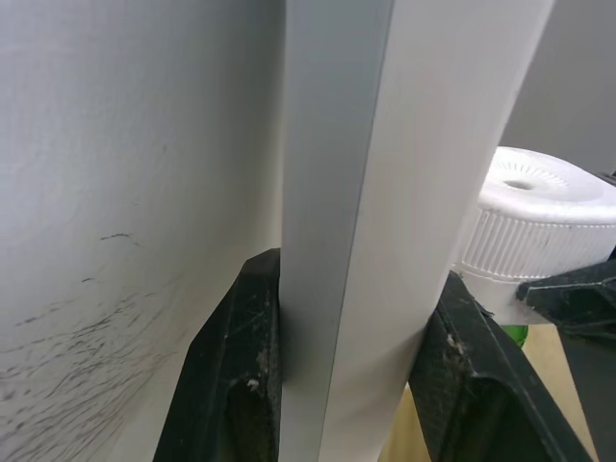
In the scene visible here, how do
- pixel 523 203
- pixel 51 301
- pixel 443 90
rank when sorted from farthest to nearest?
pixel 523 203 > pixel 51 301 > pixel 443 90

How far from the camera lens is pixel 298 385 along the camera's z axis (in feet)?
0.25

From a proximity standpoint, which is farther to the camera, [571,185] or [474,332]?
[571,185]

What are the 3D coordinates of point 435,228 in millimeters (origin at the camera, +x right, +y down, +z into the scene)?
(20, 0, 57)

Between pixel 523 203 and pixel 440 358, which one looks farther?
pixel 523 203

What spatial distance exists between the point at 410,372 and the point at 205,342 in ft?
0.14

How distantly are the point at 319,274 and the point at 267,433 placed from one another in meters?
0.03

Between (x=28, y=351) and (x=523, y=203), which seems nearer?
(x=28, y=351)

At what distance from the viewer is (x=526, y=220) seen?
99 mm

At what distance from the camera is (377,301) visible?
6.2 cm

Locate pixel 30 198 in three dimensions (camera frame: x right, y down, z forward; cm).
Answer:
(-4.5, -0.5, 6.2)

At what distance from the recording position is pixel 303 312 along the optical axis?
0.07m

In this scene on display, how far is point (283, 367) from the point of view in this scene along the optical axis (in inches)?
2.97

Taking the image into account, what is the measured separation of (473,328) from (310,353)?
29mm

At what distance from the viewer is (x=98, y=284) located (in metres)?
0.08

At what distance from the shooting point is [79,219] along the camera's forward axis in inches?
2.78

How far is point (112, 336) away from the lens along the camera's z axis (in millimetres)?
86

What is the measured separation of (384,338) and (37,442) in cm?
7.3

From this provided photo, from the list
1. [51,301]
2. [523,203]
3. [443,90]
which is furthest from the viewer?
[523,203]

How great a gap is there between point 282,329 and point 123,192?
0.04m

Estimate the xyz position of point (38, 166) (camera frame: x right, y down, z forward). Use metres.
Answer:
(-0.044, -0.010, 0.062)

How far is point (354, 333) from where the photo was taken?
6.5 centimetres

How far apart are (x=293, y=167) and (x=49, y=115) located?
41 millimetres
